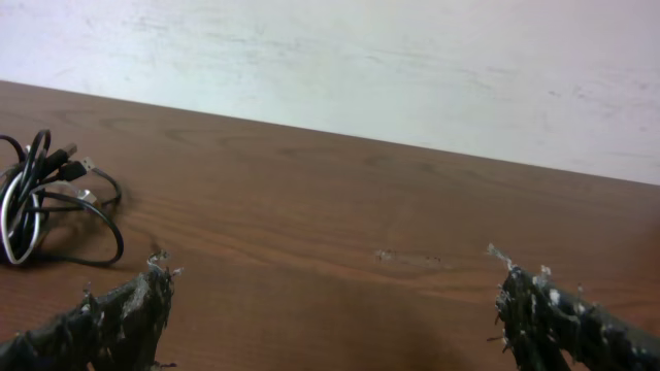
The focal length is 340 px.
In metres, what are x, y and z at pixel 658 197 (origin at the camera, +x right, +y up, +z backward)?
(0.548, -0.022, -0.549)

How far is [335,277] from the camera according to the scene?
1.056 feet

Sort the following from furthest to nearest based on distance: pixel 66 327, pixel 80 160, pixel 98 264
pixel 80 160, pixel 98 264, pixel 66 327

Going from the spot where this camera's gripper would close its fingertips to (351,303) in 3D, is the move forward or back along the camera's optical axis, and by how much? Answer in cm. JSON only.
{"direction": "forward", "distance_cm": 20.4}

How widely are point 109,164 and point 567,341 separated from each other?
51.1 centimetres

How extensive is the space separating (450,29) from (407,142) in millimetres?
194

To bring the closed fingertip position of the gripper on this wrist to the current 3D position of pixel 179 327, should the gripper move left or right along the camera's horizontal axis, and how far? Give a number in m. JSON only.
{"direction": "left", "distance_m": 0.115}

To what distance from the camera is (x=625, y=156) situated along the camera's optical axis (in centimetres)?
57.2

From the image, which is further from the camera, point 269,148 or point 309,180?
point 269,148

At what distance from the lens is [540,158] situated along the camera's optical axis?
0.59m

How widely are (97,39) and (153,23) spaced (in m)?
0.12

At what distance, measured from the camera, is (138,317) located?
0.252 ft

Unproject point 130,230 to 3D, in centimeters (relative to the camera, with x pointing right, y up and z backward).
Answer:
(-20.4, -4.8, -34.5)

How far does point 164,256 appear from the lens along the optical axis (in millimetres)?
321

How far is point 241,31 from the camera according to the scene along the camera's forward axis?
1.796ft

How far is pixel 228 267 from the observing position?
0.32 m

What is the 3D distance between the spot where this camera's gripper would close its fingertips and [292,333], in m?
0.19

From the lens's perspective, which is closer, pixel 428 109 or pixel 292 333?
pixel 292 333

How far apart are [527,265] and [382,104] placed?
335 millimetres

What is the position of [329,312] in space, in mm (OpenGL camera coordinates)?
(2, -111, -288)

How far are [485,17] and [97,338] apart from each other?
587 millimetres

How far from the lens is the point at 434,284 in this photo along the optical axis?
1.078ft

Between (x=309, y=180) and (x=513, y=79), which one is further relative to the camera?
(x=513, y=79)

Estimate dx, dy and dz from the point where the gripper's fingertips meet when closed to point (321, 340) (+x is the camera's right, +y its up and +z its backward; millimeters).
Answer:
(-4, -89, -170)

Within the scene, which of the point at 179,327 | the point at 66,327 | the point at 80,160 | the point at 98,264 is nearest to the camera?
the point at 66,327

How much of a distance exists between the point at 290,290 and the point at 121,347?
0.780 ft

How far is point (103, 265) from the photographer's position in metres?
0.30
